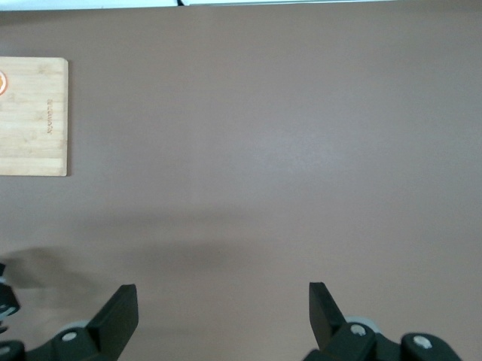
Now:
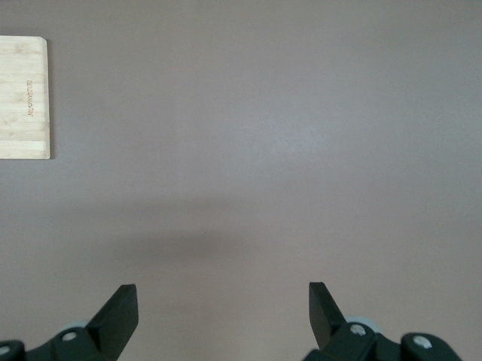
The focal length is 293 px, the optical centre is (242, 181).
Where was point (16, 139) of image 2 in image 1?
[35, 156]
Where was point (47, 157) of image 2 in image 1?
[64, 174]
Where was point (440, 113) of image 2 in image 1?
[461, 132]
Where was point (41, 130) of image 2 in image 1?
[59, 148]
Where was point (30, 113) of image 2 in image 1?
[49, 131]
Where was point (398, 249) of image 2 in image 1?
[420, 273]
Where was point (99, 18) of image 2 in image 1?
[118, 39]
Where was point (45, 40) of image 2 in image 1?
[67, 61]
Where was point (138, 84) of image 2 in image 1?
[154, 103]
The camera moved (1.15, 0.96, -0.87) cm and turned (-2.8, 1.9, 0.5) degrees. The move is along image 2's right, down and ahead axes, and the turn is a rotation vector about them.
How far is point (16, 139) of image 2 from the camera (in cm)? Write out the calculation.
Match in image 1: (35, 156)
Lens distortion: small
Without the rotation = (35, 156) rotated by (2.8, -1.9, -0.5) degrees = (19, 143)
Shift in y = 143 − 139 = 4 px, too small to triangulate
Estimated depth ≈ 57.7 cm
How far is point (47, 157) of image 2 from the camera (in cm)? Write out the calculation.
Match in image 1: (64, 174)
Lens distortion: small
Without the rotation = (64, 174) rotated by (2.8, -1.9, -0.5) degrees = (50, 161)
Shift in y = 161 − 157 = 4 px, too small to triangulate
Estimated depth ≈ 58.6 cm
